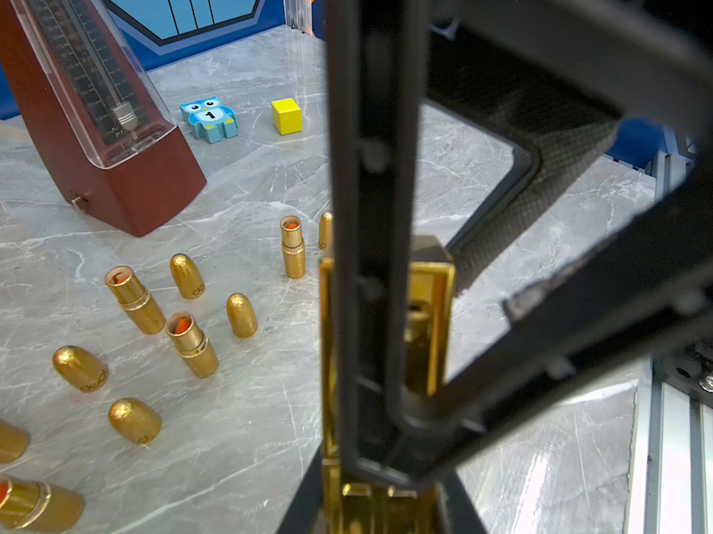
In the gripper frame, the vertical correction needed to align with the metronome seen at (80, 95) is 7.5 cm up.
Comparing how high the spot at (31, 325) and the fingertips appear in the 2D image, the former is higher.
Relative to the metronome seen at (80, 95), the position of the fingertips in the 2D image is lower.
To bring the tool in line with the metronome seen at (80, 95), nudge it left.
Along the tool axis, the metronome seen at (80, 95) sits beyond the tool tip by 21.4 cm.
